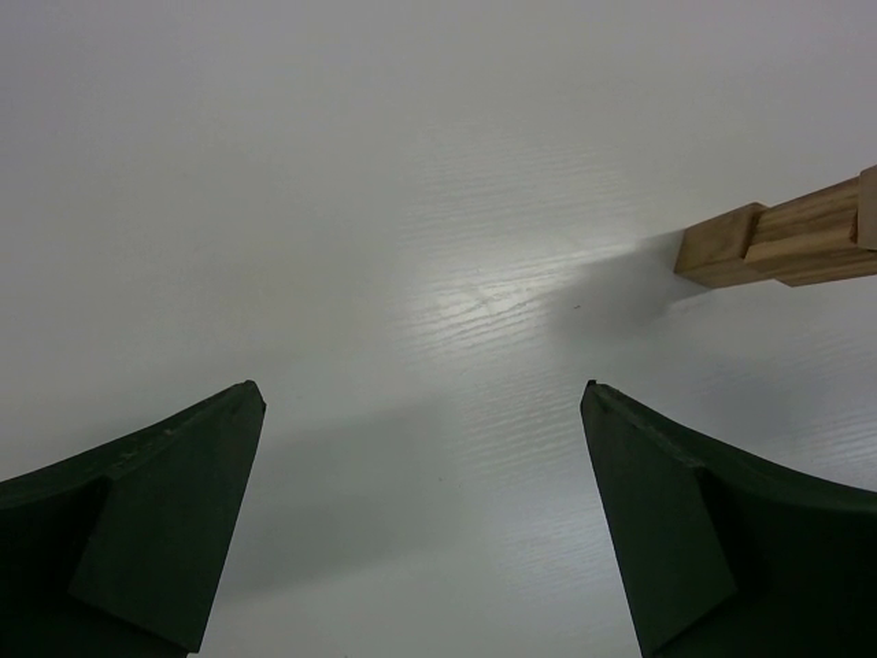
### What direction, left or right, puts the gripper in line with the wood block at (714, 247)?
right

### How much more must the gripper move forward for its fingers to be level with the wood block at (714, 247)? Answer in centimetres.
13.3 centimetres

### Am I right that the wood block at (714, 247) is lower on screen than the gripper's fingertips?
no

